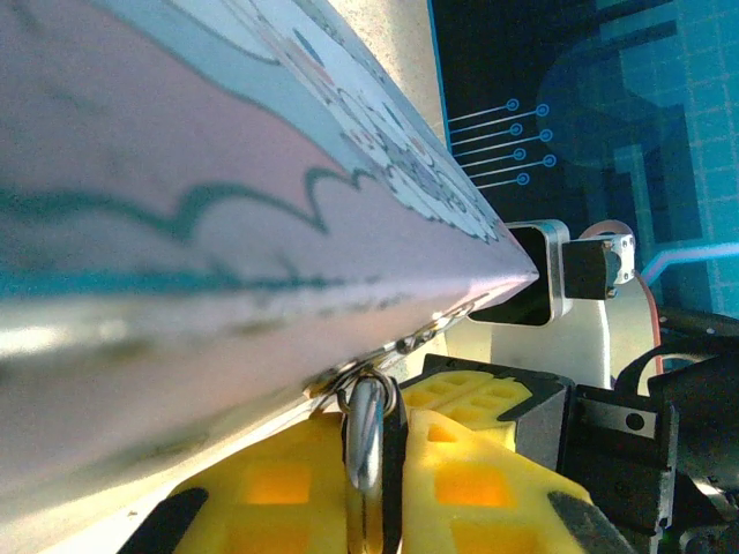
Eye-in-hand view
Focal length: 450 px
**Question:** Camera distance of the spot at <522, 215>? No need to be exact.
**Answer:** 657 millimeters

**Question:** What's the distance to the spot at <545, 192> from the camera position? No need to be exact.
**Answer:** 643 millimeters

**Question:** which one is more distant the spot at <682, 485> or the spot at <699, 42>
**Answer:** the spot at <699, 42>

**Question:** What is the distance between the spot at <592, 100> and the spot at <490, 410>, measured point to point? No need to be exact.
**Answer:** 618 millimeters

